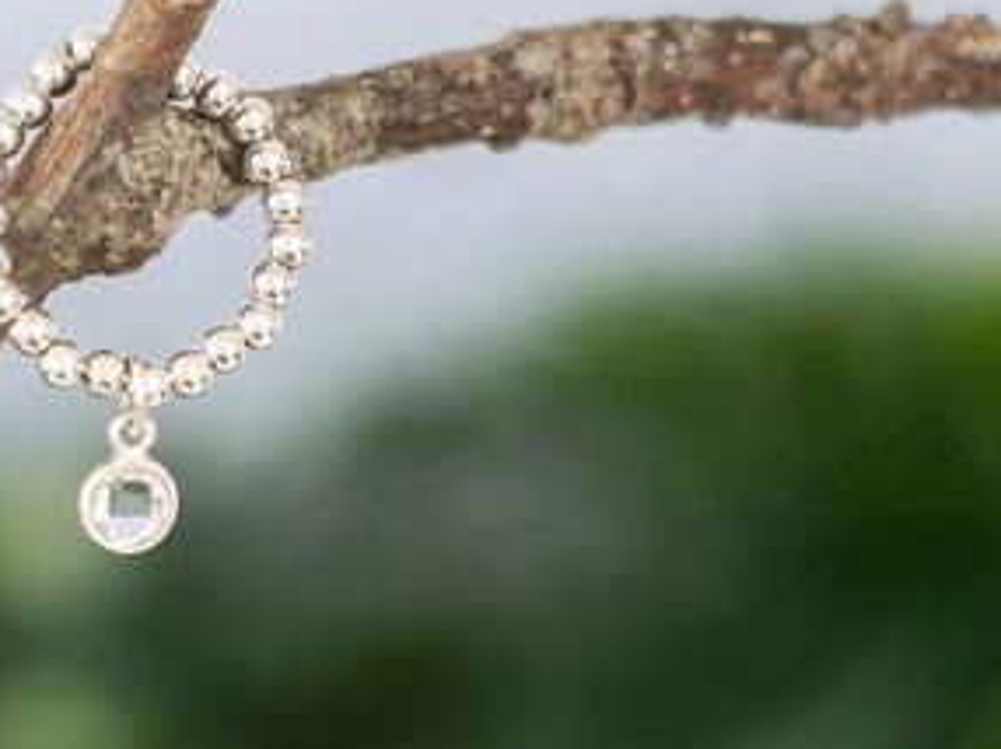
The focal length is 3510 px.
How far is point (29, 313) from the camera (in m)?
0.224
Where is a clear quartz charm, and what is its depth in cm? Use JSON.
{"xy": [131, 491], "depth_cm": 23.4}
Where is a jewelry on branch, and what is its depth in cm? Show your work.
Location: (103, 372)
Edges: (103, 29), (145, 547)
Apparent span = √((145 - 103)² + (547 - 29)²) = 520 px
Physical span ≈ 3.4 cm
Depth = focal length · physical span / apparent span = 3510 · 3.4 / 520 = 22.9 cm
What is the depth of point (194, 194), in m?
0.229
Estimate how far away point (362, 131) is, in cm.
23.2
